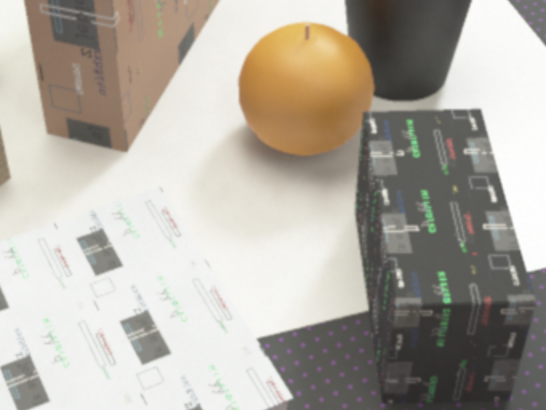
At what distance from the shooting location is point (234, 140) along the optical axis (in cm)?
68.1

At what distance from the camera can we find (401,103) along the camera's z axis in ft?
2.316

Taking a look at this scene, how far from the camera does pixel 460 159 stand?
0.561 m

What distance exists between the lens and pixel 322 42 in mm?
631

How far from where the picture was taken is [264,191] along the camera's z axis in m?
0.650

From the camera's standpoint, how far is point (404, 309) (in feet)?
1.635
